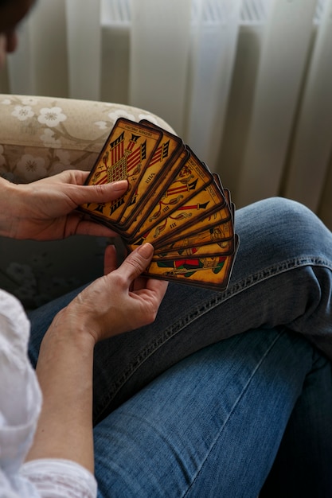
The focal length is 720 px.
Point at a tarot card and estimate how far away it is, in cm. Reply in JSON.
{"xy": [122, 165], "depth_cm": 76.9}
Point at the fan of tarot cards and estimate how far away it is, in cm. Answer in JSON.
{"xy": [167, 205], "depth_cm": 75.0}
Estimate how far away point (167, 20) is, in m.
1.012
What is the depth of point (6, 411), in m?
0.528
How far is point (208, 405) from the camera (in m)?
0.687
